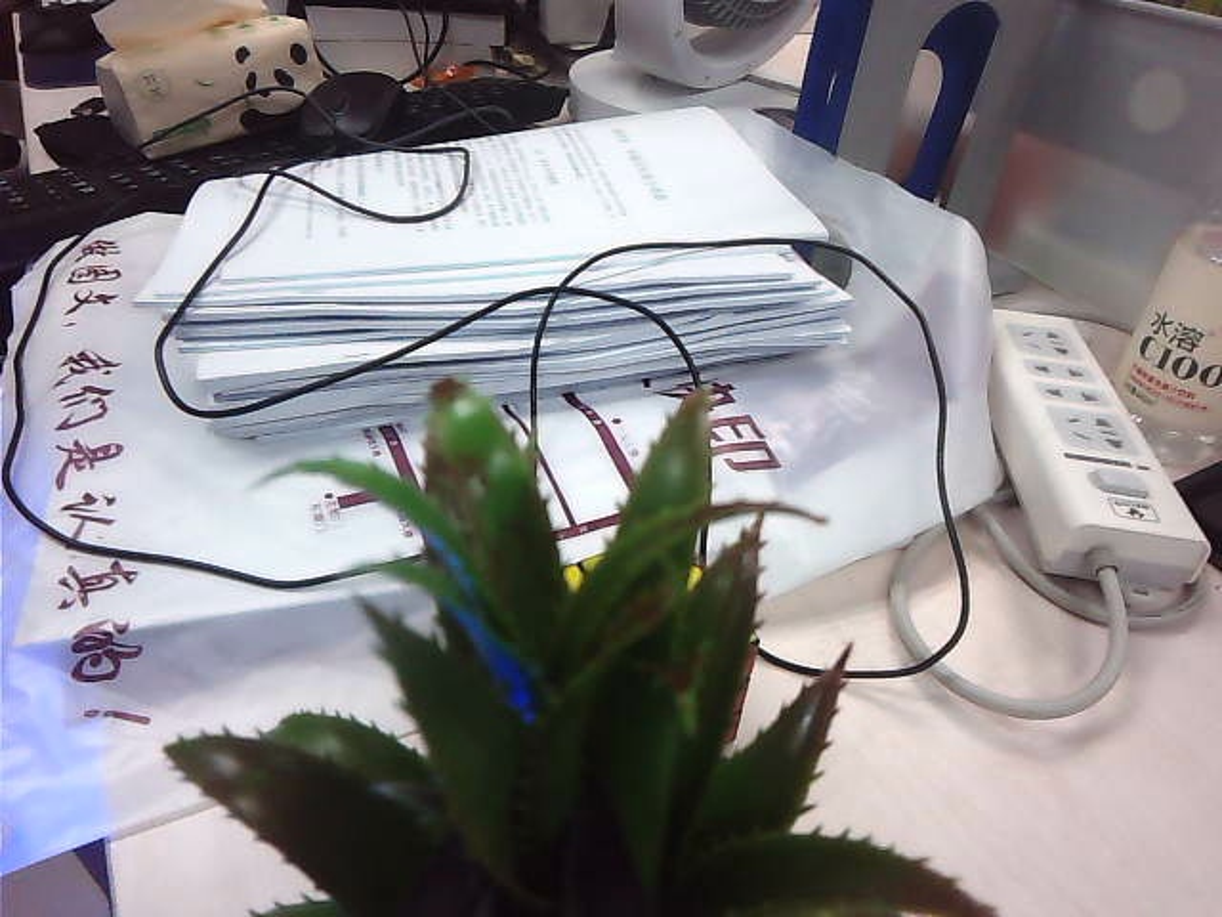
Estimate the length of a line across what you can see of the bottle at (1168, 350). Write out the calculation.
Real size ≈ 10.7 cm
Edges: (1168, 255), (1168, 463)
Size in the image = 463 - 255 = 208 px
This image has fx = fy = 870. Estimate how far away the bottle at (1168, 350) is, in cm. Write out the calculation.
Distance = focal length * real size / size in the image = 870 * 10.7 / 208 = 44.8 cm
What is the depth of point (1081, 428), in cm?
40.4
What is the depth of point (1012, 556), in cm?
38.5
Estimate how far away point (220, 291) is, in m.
0.38
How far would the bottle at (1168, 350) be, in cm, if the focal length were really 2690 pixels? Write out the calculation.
Distance = focal length * real size / size in the image = 2690 * 10.7 / 208 = 138.4 cm
